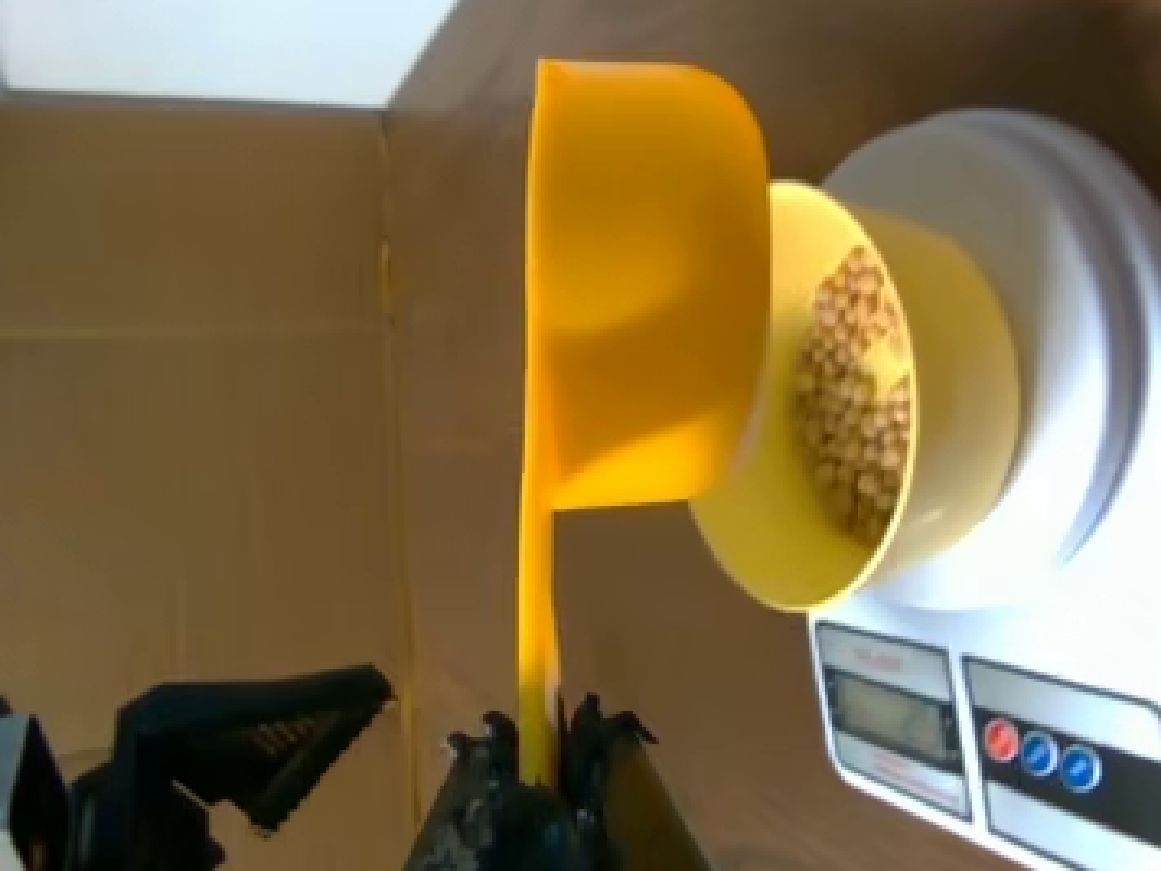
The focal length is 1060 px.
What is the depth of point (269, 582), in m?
1.01
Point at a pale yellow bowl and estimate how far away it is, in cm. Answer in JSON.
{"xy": [794, 559], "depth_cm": 32.2}
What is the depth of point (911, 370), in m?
0.24
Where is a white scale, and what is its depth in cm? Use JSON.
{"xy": [1019, 667], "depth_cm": 29.8}
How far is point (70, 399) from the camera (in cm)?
96.0
